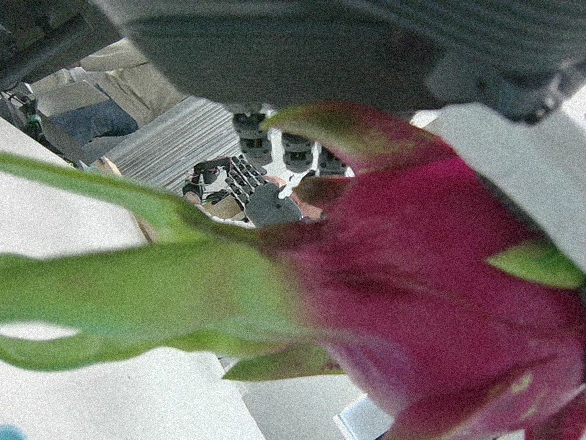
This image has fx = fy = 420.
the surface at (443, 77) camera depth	3 inches
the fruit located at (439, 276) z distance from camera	4 inches
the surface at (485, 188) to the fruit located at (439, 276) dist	1 inch
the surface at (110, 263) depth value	4 inches
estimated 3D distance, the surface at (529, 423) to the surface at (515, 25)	3 inches
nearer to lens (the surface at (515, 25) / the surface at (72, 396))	The surface at (515, 25)
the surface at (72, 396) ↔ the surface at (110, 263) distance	21 inches
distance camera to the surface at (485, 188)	4 inches
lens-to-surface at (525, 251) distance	3 inches
